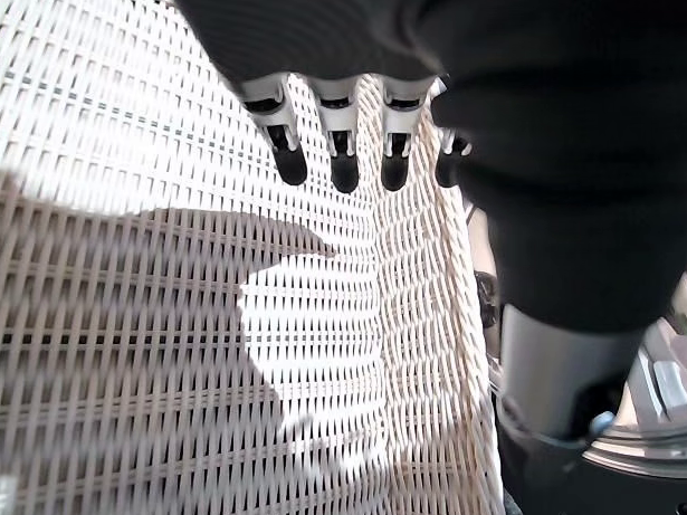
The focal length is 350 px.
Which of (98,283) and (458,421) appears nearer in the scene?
(98,283)

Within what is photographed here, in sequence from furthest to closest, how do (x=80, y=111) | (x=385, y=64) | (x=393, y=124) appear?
(x=80, y=111), (x=393, y=124), (x=385, y=64)

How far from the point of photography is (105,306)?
0.505 ft

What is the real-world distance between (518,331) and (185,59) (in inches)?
9.37

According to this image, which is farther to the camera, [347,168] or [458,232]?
[458,232]

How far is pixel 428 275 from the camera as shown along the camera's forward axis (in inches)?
9.66

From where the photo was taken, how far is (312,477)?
0.609 ft

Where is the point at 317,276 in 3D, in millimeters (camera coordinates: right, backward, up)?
(-17, -231, -13)

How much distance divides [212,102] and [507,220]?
0.213m

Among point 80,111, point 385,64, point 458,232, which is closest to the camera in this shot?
point 385,64

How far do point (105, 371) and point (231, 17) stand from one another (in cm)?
14.3

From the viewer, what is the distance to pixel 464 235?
24.0cm

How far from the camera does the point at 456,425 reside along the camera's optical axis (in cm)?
20.6

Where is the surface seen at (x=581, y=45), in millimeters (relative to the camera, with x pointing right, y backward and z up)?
(29, -44, 26)

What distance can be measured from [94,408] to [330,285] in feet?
0.455

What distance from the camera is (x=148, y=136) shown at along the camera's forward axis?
0.190 meters

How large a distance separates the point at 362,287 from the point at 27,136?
192 mm

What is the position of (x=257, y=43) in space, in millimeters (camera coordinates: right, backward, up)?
(-18, -78, 45)

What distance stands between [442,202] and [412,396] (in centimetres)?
13.5

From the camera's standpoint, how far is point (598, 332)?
6.0cm

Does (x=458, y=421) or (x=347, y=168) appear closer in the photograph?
(x=347, y=168)

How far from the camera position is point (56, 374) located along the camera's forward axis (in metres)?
0.136

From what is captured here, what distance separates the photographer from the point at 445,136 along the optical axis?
13.9 centimetres
